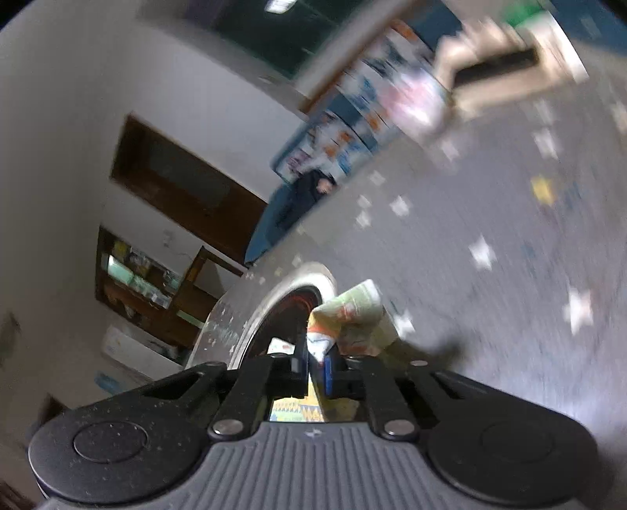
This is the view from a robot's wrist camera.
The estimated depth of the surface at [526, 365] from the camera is 12.4 cm.
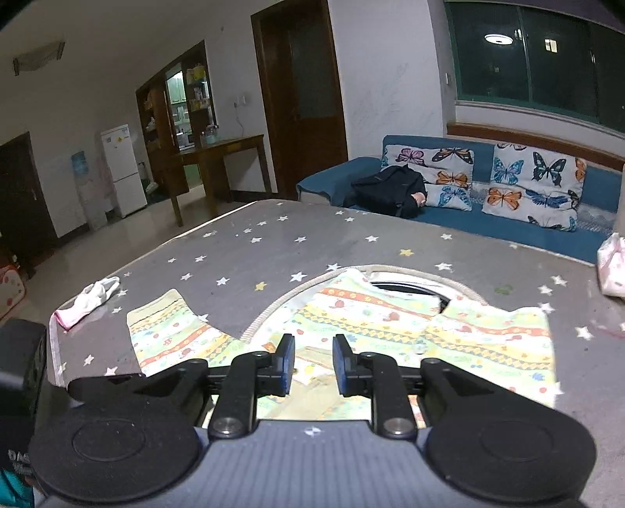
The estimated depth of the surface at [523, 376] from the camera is 22.4 cm.
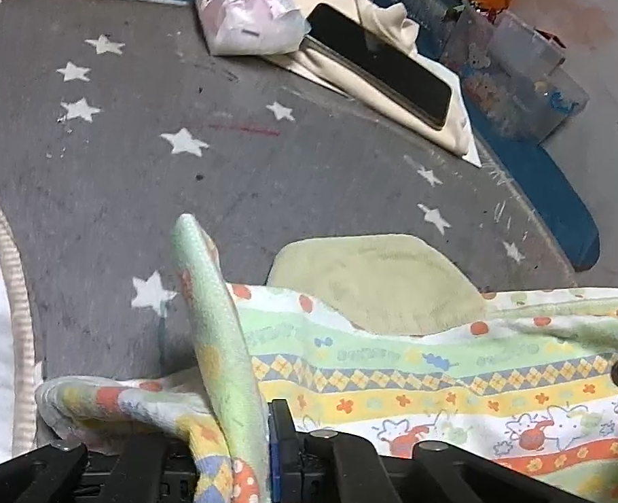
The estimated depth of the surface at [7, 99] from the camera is 27.4 cm.
